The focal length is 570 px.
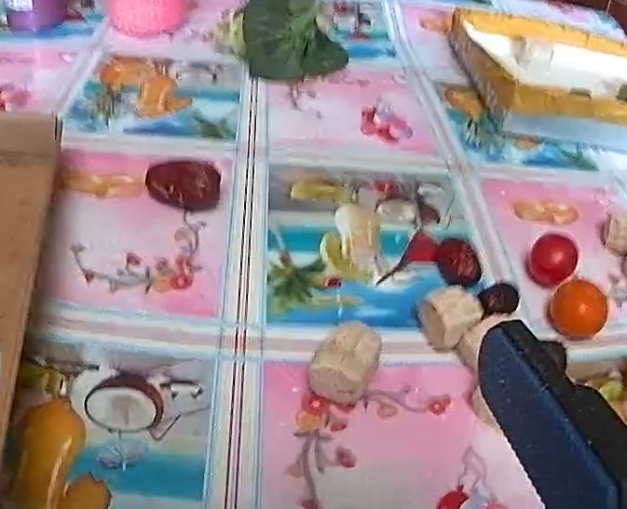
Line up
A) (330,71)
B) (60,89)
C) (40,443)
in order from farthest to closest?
(330,71), (60,89), (40,443)

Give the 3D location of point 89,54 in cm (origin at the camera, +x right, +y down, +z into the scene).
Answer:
(-19.2, -17.0, 44.5)

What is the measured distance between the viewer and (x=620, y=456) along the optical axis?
0.073 m

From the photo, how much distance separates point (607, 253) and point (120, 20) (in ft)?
1.478

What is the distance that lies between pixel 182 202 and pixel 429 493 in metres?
0.203

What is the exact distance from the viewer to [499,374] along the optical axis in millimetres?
110

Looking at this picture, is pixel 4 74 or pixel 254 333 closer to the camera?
pixel 254 333

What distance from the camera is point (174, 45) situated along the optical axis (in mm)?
479

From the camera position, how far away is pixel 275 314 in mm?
282

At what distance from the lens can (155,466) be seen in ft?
0.705

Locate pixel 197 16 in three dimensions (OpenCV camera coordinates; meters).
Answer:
(-0.113, -0.237, 0.528)

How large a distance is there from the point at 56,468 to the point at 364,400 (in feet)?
0.443

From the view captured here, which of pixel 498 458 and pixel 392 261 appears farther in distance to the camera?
pixel 392 261

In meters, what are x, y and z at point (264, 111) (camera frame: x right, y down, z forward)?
(-0.036, -0.106, 0.415)

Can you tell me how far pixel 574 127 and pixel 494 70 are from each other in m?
0.082

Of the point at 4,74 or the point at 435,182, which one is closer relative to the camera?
the point at 435,182

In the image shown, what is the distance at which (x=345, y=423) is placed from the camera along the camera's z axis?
0.244 m

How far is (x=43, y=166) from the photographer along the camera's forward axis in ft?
1.067

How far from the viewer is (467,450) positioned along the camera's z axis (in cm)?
24.1

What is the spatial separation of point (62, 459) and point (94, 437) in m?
0.017

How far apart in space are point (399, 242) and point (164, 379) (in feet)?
0.516

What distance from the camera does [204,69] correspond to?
1.477ft

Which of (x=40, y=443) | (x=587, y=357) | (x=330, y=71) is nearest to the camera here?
(x=40, y=443)
